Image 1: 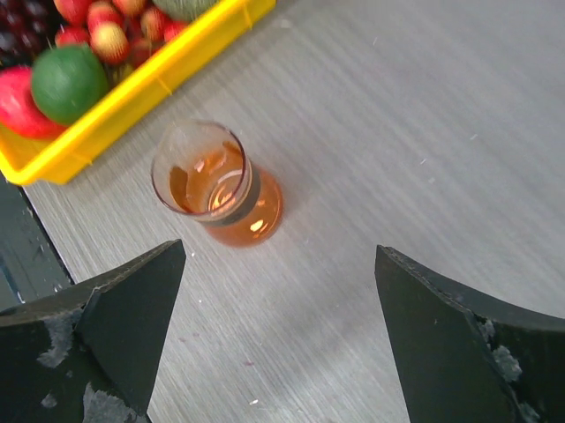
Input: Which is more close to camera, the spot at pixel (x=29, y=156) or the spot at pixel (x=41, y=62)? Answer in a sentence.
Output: Comparing the spot at pixel (x=29, y=156) with the spot at pixel (x=41, y=62), the nearer to the camera is the spot at pixel (x=41, y=62).
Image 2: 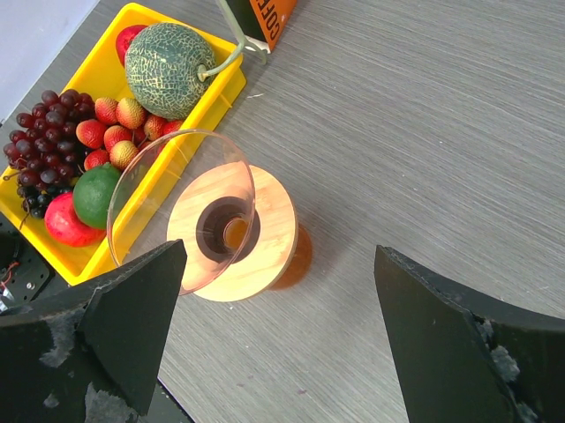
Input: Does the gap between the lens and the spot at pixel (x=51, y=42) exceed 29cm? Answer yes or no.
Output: Yes
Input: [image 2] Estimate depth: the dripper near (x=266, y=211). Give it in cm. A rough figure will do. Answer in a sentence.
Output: Relative to the camera, the dripper near (x=266, y=211) sits at a depth of 29cm.
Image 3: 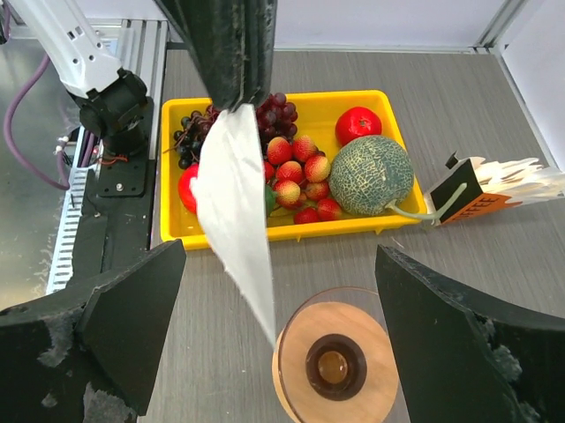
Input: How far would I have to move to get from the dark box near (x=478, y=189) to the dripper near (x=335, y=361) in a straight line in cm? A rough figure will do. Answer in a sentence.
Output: A string stretched from the dark box near (x=478, y=189) to the dripper near (x=335, y=361) would measure 29cm.
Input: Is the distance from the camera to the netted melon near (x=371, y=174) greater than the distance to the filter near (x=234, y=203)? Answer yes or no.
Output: Yes
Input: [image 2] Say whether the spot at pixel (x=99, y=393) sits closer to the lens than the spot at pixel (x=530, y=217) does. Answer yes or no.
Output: Yes
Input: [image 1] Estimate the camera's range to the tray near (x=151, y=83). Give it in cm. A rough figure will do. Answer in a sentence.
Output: The image puts the tray near (x=151, y=83) at a depth of 37cm.
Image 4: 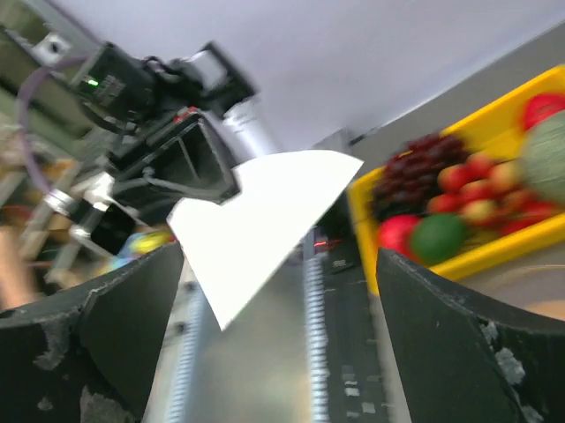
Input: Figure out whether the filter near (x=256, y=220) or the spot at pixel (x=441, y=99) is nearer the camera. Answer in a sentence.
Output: Of the two, the spot at pixel (x=441, y=99) and the filter near (x=256, y=220), the one nearest the camera is the filter near (x=256, y=220).
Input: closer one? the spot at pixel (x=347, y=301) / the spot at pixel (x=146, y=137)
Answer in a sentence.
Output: Of the two, the spot at pixel (x=347, y=301) and the spot at pixel (x=146, y=137), the one nearest the camera is the spot at pixel (x=146, y=137).
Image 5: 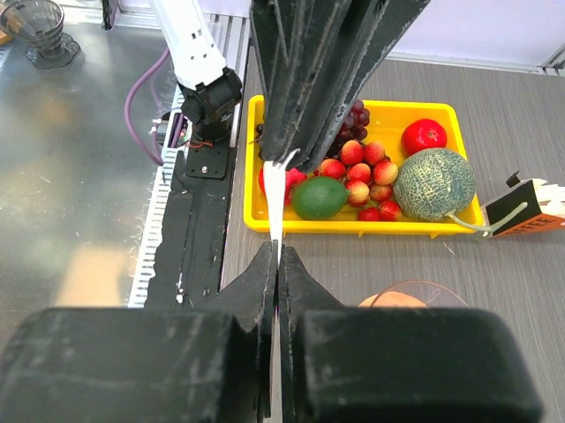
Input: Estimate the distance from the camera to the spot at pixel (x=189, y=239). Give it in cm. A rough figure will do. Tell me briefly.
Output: The spot at pixel (x=189, y=239) is at a depth of 55cm.
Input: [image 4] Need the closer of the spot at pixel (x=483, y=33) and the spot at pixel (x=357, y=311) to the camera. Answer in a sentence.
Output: Of the spot at pixel (x=483, y=33) and the spot at pixel (x=357, y=311), the one in front from the camera's view is the spot at pixel (x=357, y=311).
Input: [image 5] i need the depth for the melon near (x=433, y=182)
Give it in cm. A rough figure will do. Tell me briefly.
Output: The melon near (x=433, y=182) lies at roughly 50cm from the camera.
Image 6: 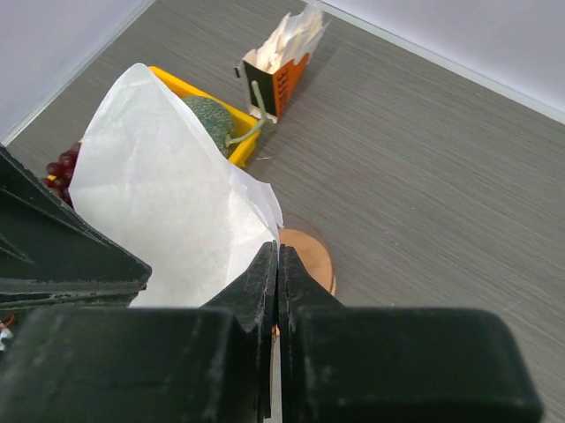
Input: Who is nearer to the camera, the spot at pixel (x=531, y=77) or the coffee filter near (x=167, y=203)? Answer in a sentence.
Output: Of the coffee filter near (x=167, y=203) and the spot at pixel (x=531, y=77), the one nearer the lens is the coffee filter near (x=167, y=203).
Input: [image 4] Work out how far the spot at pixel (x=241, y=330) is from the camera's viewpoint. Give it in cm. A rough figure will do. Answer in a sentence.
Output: From where the picture was taken, the spot at pixel (x=241, y=330) is about 73cm away.
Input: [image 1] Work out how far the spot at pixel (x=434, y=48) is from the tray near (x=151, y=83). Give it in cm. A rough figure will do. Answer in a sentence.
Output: The distance of the spot at pixel (x=434, y=48) from the tray near (x=151, y=83) is about 31cm.
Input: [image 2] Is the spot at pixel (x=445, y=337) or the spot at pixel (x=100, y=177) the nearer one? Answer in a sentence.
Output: Looking at the spot at pixel (x=445, y=337) and the spot at pixel (x=100, y=177), what sits nearer the lens is the spot at pixel (x=445, y=337).
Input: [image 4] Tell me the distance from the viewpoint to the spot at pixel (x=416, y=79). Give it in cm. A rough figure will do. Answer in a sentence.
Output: The z-distance from the camera to the spot at pixel (x=416, y=79) is 79cm.
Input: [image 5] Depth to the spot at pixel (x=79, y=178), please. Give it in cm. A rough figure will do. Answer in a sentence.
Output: Relative to the camera, the spot at pixel (x=79, y=178) sits at a depth of 58cm.
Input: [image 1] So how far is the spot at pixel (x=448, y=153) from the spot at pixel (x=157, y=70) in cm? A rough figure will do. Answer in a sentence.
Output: As the crow flies, the spot at pixel (x=448, y=153) to the spot at pixel (x=157, y=70) is 31cm.
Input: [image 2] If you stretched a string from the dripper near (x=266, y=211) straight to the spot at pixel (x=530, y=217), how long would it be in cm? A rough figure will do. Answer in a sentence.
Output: In the real scene, the dripper near (x=266, y=211) and the spot at pixel (x=530, y=217) are separated by 28cm, point to point.
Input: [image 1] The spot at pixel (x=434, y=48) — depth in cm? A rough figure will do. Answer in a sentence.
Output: From the lens, the spot at pixel (x=434, y=48) is about 38cm away.
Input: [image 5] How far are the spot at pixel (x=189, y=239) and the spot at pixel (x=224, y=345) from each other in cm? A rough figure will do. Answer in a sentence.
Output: In the real scene, the spot at pixel (x=189, y=239) and the spot at pixel (x=224, y=345) are separated by 54cm, point to point.
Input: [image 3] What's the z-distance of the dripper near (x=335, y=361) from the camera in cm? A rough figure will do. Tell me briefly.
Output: The dripper near (x=335, y=361) is at a depth of 33cm.
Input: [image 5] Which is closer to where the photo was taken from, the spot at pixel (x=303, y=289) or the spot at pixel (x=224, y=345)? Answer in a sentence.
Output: Between the spot at pixel (x=303, y=289) and the spot at pixel (x=224, y=345), the one that comes first in depth is the spot at pixel (x=224, y=345).
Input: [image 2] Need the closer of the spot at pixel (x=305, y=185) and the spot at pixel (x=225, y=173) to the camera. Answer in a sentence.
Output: Between the spot at pixel (x=225, y=173) and the spot at pixel (x=305, y=185), the nearer to the camera turns out to be the spot at pixel (x=225, y=173).
